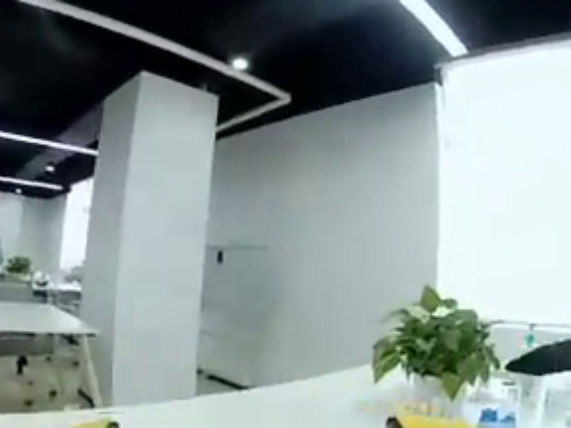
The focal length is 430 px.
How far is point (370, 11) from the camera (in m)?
2.435
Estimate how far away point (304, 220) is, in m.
3.433
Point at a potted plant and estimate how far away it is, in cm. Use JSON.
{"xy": [439, 342], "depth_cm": 104.6}
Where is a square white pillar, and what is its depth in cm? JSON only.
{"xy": [143, 264], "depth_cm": 285.0}
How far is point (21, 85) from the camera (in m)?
3.553
